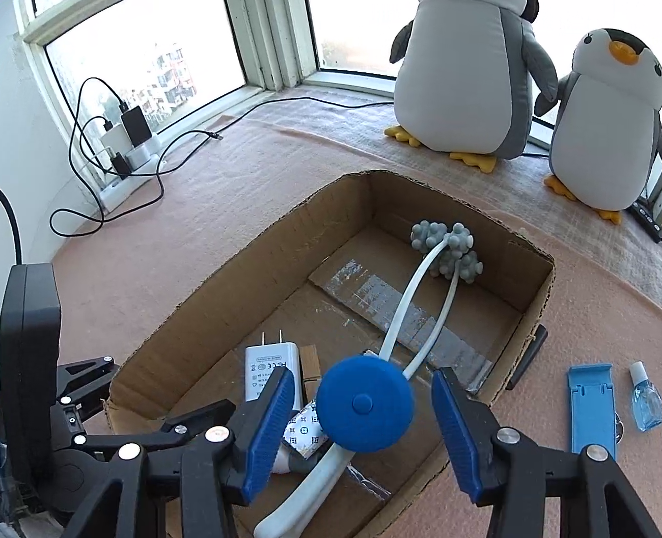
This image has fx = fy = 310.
[request] whether the blue phone stand near [591, 409] is farther from the viewer than point [387, 63]
True or false?
[reply] false
[request] I'm checking: point [370, 232] further than 600 millimeters from the camera? True or false?
[reply] false
[request] What's the distance from my viewpoint to point [527, 76]?
[reply] 247 millimeters
[request] I want to know how far point [475, 495] is from the camera.
[reply] 55 millimeters
[request] For this image, determine the depth of point [568, 342].
[reply] 184 millimeters
[request] Give me the direct distance from point [183, 318] to point [370, 232].
[reply] 170 millimeters
[request] distance camera point [345, 274]
[reply] 249 millimeters
[request] is point [183, 318] closer than 100 millimeters to the camera
True or false?
[reply] false
